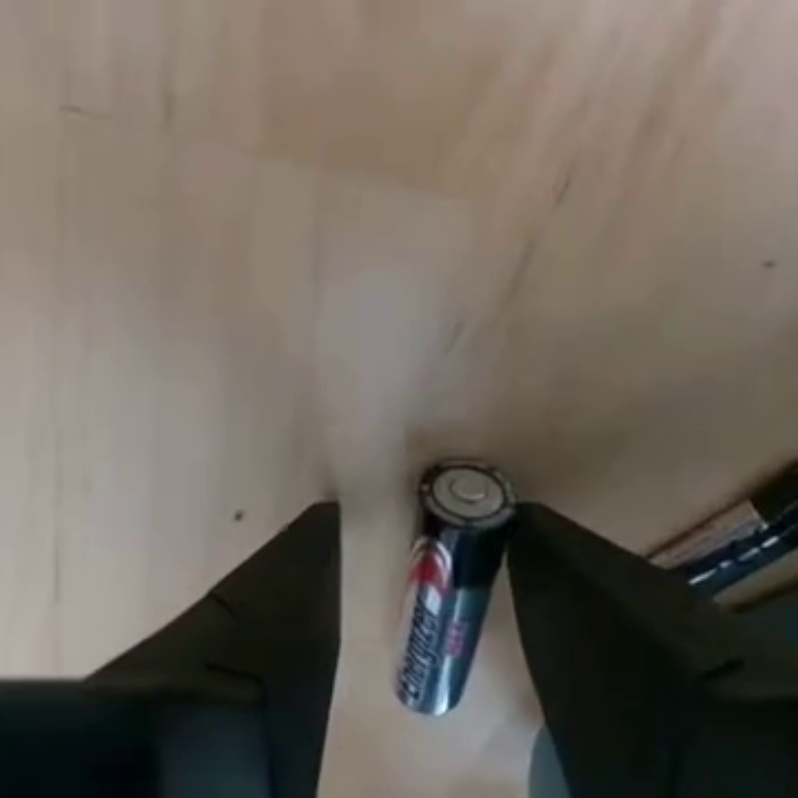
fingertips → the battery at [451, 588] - 0.01 metres.
